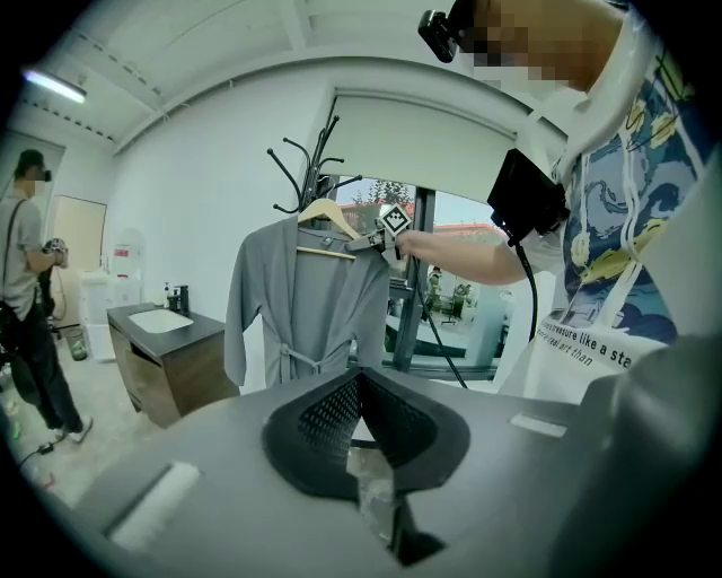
- Compute the depth of pixel x=315, y=157 in camera coordinates.
1: 57.2 cm
2: 87.1 cm
- 1
- How long would a straight line from pixel x=266, y=209 to pixel x=339, y=141 be?
1: 115.0 cm
2: 203.6 cm
3: 65.0 cm
- 3
- Quick one: pixel x=423, y=210 or pixel x=267, y=252, which is farther out from the camera?
1: pixel x=267, y=252
2: pixel x=423, y=210
- 2
- how far away is pixel x=423, y=210 from pixel x=213, y=317
1: 95.4 cm
2: 150.2 cm
3: 60.6 cm
- 2
- How much distance separates the camera from pixel x=273, y=193?
1: 81.3 cm
2: 368.7 cm
3: 785.4 cm
4: 173.1 cm
- 1
- At what distance from the camera does pixel x=339, y=141 appear?
1: 64.0 cm
2: 90.6 cm
3: 45.2 cm
- 2
- Would you say pixel x=266, y=209 sits under 41 cm away from the camera?
1: No
2: Yes
- 1
- the depth at pixel x=213, y=317?
1: 142.6 cm
2: 52.2 cm
3: 86.2 cm
- 3
